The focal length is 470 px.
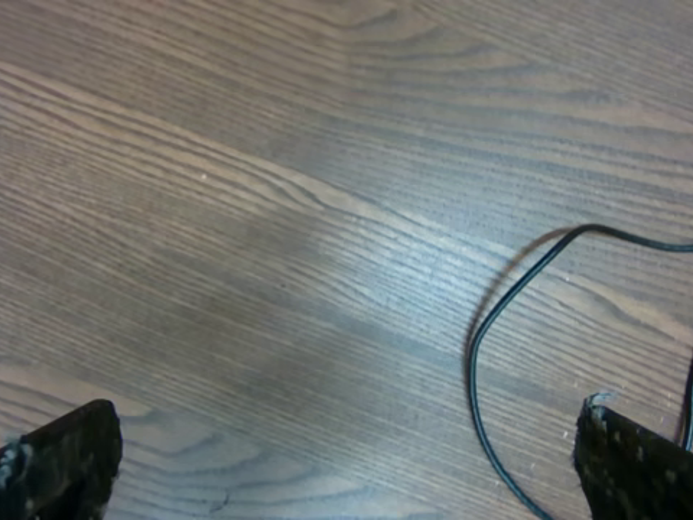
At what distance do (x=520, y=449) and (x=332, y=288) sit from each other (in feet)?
0.493

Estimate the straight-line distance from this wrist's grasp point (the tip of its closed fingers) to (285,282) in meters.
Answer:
0.192

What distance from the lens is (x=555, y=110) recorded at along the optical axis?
0.296 m

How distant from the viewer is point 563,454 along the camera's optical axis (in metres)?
0.282

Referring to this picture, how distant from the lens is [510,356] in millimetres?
285

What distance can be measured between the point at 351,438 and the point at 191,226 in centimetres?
15.9

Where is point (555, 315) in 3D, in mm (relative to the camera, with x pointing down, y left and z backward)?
(34, -129, -287)

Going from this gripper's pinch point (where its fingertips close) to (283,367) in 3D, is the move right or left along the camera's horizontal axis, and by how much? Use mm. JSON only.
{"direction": "left", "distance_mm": 37}

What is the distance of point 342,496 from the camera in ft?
0.904

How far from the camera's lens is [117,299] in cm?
27.8

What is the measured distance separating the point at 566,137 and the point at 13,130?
0.340 meters

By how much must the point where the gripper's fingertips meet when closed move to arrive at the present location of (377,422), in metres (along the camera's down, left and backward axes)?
(0.063, -0.018, -0.184)

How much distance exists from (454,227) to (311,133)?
0.344 feet

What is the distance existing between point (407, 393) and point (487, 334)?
6.0cm

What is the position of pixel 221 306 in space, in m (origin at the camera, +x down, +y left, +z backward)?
(0.028, 0.074, -0.280)

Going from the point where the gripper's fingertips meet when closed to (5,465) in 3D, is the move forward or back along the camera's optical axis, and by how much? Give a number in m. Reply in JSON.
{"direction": "back", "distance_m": 0.028}

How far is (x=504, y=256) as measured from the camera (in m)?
0.288

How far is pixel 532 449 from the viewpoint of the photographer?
11.08 inches

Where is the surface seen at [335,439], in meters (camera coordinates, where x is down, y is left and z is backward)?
(0.107, 0.006, -0.277)

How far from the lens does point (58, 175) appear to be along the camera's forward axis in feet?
0.922

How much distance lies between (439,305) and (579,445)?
0.191m

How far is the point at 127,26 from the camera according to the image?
0.947 ft
